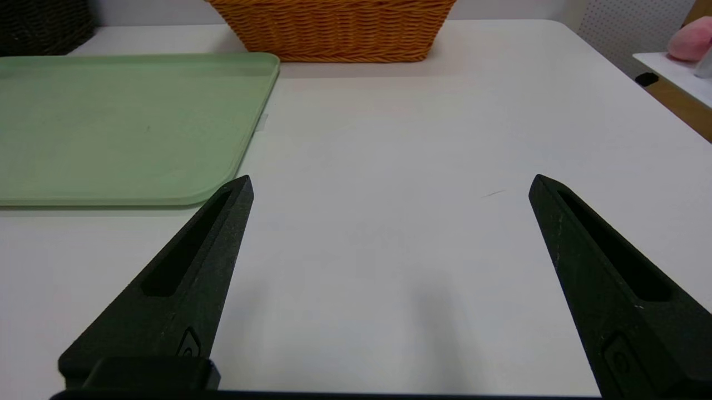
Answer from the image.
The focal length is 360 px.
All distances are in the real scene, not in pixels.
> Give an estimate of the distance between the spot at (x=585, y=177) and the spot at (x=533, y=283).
0.124 m
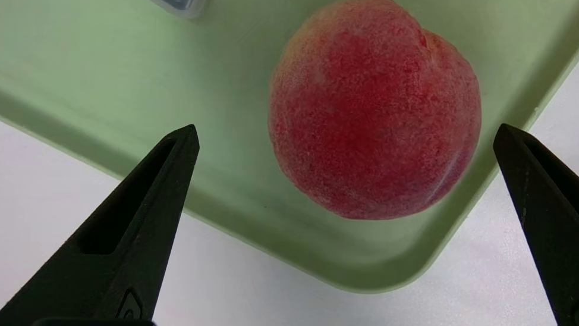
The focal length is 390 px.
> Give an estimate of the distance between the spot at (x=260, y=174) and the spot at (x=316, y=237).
0.041 m
